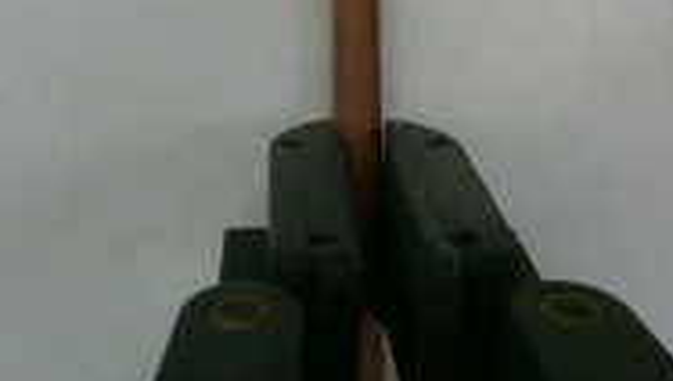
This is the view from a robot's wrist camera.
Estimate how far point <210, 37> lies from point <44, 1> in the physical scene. 0.9 inches
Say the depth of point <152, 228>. 4.3 inches
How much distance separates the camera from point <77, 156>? 4.3 inches
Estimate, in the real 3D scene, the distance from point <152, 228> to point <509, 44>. 2.2 inches
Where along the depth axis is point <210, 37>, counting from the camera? 4.2 inches
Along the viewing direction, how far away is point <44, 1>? 4.2 inches
